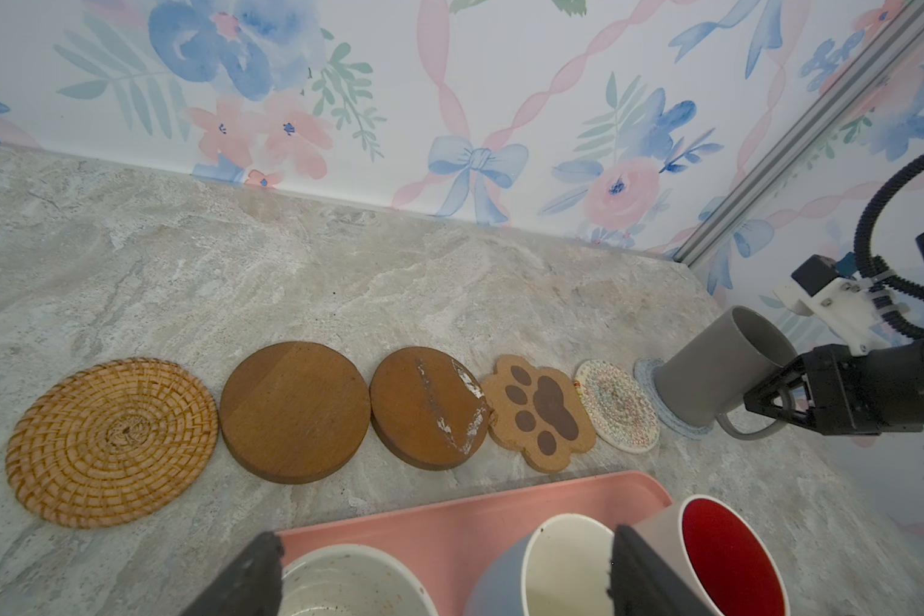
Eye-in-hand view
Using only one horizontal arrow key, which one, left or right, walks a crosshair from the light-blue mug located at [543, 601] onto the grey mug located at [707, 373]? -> right
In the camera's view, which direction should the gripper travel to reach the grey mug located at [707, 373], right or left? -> right
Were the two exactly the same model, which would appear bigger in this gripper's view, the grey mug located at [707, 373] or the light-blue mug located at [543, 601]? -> the light-blue mug
